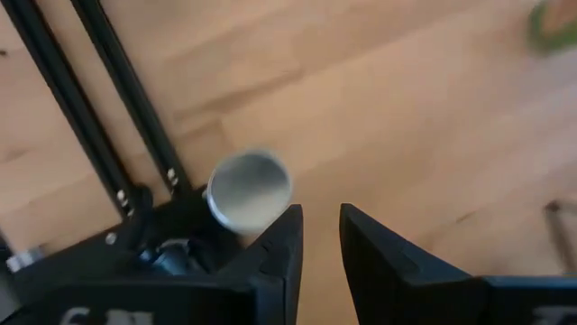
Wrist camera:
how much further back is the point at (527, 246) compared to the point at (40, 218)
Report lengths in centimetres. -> The depth of the point at (527, 246) minus the depth of the point at (40, 218) comes out to 8.6 cm.
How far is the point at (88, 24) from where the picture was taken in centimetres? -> From the lens, the point at (88, 24) is about 27.6 cm away.
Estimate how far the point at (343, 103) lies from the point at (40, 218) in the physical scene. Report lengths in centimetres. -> The point at (40, 218) and the point at (343, 103) sit about 34.8 cm from each other.
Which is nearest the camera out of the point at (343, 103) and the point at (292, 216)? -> Checking the point at (343, 103) against the point at (292, 216), the one with less depth is the point at (292, 216).
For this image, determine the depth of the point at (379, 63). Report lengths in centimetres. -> The picture puts the point at (379, 63) at a depth of 33.5 cm.
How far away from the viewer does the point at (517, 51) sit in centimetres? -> The point at (517, 51) is at a depth of 35.6 cm.
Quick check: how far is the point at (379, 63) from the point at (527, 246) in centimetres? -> A string stretched from the point at (379, 63) to the point at (527, 246) would measure 31.9 cm.
